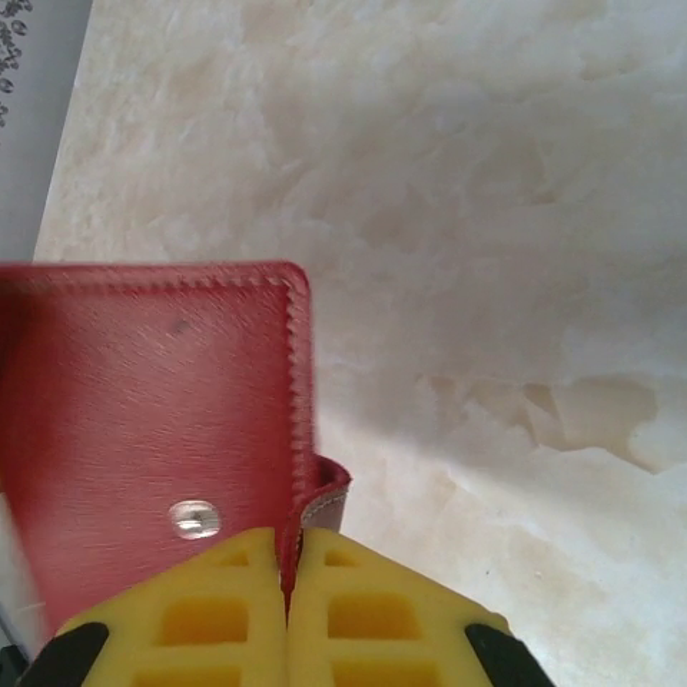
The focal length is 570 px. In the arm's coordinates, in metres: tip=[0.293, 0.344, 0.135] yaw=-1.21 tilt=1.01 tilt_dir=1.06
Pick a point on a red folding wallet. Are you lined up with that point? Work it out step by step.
Red folding wallet: at (145, 392)
Spot straight below the gripper: (567, 528)
Offset right in the picture ≈ -0.028 m
Offset up in the picture ≈ 0.031 m
Picture right, in the arm's axes = (cos(yaw), sin(yaw)) = (cos(-1.21), sin(-1.21)) = (0.353, -0.936)
Picture up, in the arm's axes = (-sin(yaw), cos(yaw)) = (0.936, 0.353)
Move = offset right * picture right + offset up * picture up = -0.028 * (0.353, -0.936) + 0.031 * (0.936, 0.353) = (0.019, 0.037) m
Goal = tip + move = (0.293, 0.344) + (0.019, 0.037) = (0.312, 0.381) m
Distance to move = sqrt(0.019^2 + 0.037^2) = 0.042 m
Lined up (within 0.02 m)? 0.042 >= 0.02, so no
